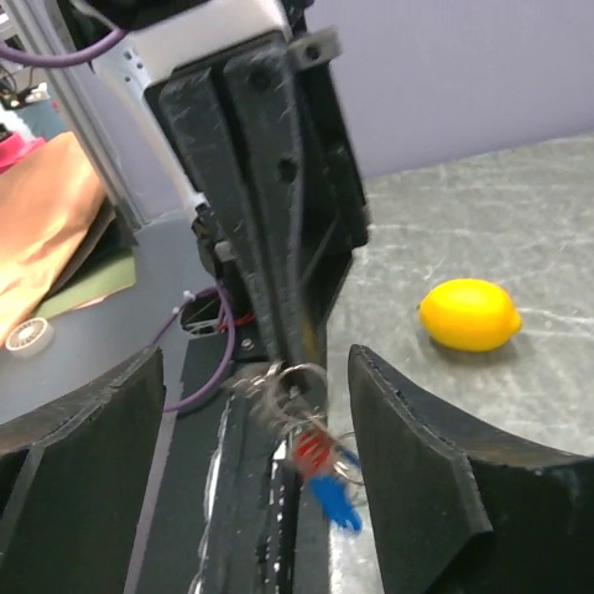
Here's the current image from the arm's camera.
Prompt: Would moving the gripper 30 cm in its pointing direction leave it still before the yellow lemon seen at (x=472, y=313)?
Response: no

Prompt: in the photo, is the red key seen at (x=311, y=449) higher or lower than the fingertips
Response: The red key seen at (x=311, y=449) is lower in the photo.

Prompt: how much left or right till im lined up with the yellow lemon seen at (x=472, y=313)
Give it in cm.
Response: 18 cm to the right, roughly.

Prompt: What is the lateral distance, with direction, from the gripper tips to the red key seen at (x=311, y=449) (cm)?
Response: Estimate: 2 cm to the right.

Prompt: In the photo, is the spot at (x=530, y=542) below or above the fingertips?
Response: In the photo, the spot at (x=530, y=542) is below the fingertips.

